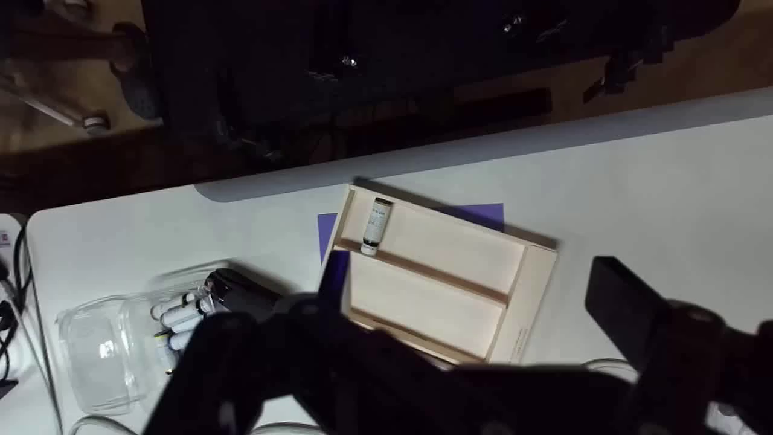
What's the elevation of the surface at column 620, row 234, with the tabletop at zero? 0.0 in
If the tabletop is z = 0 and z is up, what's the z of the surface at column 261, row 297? 1.0 in
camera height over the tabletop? 23.9 in
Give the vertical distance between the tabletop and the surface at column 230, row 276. 0.7 in
